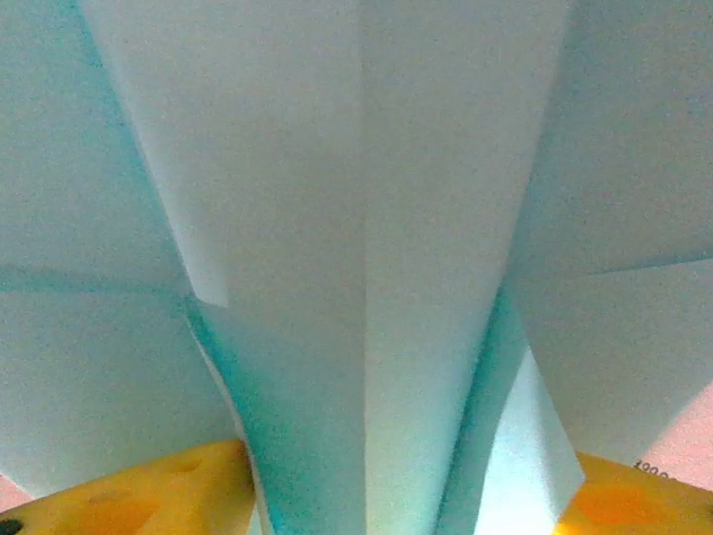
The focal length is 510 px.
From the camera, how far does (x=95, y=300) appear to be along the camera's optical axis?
83mm

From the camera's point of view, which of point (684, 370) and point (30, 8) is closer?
point (30, 8)

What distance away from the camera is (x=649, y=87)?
3.11 inches

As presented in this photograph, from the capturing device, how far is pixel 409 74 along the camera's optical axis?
0.070 m

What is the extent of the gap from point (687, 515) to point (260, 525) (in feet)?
0.215

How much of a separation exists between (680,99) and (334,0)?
5.6 cm

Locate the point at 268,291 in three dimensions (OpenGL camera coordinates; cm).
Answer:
(-1.3, -0.4, -7.9)

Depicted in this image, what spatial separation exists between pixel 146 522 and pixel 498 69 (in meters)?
0.078

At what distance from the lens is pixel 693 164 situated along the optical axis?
83 mm

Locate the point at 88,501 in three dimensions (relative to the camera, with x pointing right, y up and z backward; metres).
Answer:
(-0.036, -0.032, -0.069)

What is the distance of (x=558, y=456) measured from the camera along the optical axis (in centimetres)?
7.7

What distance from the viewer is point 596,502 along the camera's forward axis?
69mm

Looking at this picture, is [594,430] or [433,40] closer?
[433,40]

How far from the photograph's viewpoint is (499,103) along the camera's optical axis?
76 millimetres

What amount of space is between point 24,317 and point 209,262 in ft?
0.106

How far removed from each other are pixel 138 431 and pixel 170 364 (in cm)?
1.4

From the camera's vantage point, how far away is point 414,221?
0.076 m

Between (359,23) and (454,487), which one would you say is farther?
(454,487)

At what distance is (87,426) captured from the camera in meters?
0.088

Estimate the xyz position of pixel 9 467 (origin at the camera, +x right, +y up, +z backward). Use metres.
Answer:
(-0.061, -0.035, -0.090)
